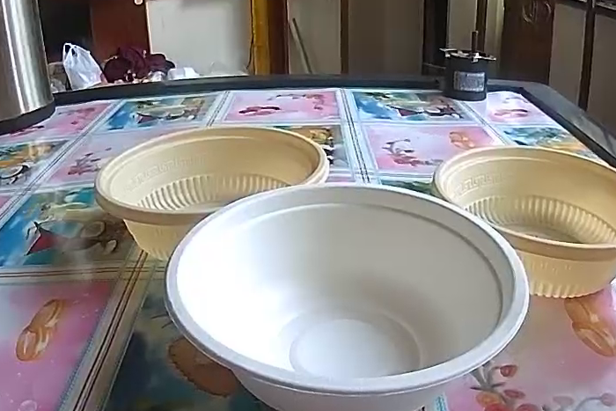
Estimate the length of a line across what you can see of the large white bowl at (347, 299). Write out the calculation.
Actual size ≈ 13.9 cm
Edges: (166, 275), (518, 331)
Apparent size = √((518 − 166)² + (331 − 275)²) = 356 px
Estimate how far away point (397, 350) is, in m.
0.25
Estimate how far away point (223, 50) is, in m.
2.40
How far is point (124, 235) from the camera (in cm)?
35.9
